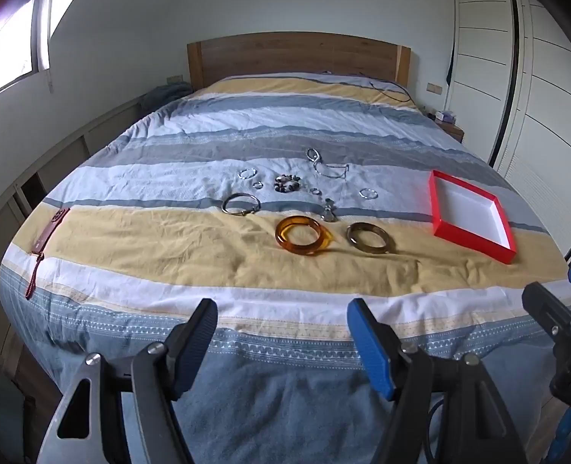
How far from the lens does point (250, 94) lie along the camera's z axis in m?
1.255

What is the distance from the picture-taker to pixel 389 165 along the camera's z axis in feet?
1.789

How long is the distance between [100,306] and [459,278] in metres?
0.552

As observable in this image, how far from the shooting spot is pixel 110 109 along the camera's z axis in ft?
3.971

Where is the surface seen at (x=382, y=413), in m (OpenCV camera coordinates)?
(0.101, 0.185, 0.169)

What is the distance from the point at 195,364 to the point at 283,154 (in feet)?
1.826

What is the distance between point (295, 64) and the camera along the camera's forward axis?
1.516 m

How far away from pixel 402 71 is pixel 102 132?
2398 mm

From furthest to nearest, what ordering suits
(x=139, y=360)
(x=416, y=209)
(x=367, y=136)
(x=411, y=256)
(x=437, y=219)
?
(x=367, y=136)
(x=416, y=209)
(x=437, y=219)
(x=411, y=256)
(x=139, y=360)

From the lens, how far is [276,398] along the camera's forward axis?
0.184 m

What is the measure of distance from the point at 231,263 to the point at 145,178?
0.388 meters

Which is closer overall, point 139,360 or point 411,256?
point 139,360

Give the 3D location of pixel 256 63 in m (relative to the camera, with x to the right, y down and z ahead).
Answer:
(-0.228, -1.369, 1.524)

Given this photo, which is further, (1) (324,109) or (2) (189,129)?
(1) (324,109)

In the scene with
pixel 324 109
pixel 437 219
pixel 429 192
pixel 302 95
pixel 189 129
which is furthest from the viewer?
pixel 302 95

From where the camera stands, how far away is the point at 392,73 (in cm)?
146.4

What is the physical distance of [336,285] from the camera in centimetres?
29.3

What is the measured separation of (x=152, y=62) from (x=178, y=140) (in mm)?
1694

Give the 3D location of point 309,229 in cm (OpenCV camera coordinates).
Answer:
(3.7, -0.4, 36.9)

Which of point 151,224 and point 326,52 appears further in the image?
point 326,52

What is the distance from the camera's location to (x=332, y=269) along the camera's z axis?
31.0cm

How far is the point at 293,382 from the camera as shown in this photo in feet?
0.654

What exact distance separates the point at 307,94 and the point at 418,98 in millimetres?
1213
